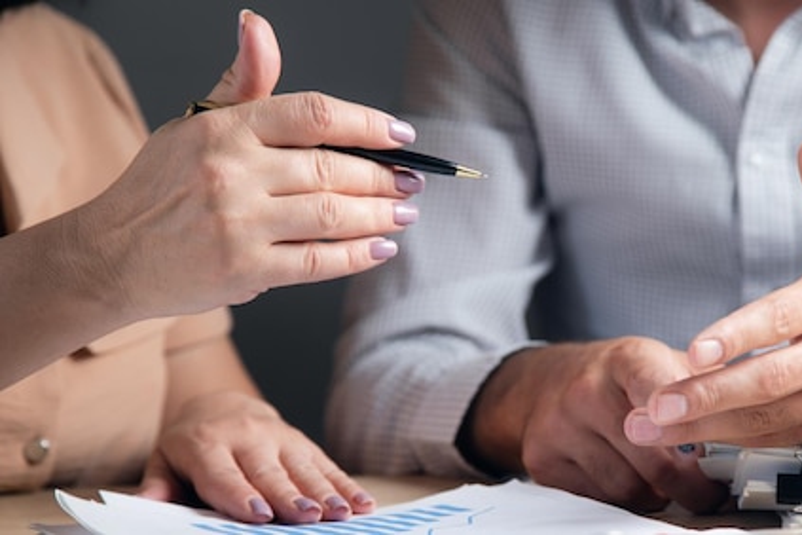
Please estimate the real-world length of the pen at (x=380, y=154), taking its longest visible dimension. Give it in centimeters. Format: JSON Answer: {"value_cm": 13.0}
